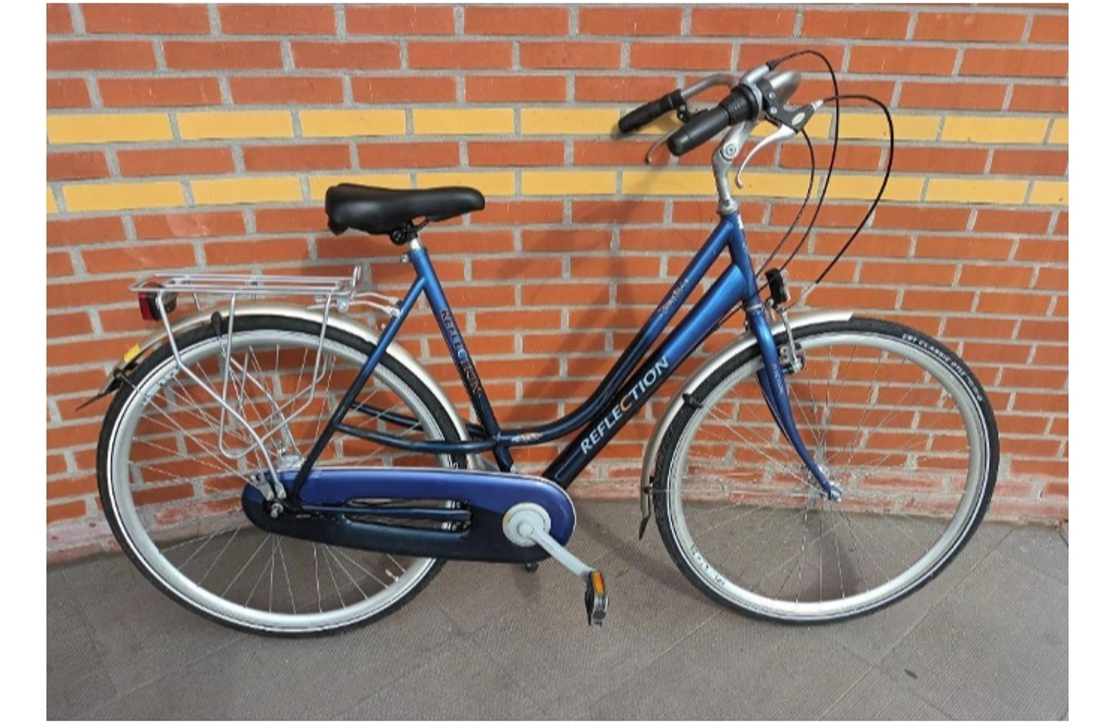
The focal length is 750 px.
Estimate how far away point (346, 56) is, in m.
1.818
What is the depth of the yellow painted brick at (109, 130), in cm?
182.6
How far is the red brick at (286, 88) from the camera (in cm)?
183.7
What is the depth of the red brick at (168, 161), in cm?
188.4
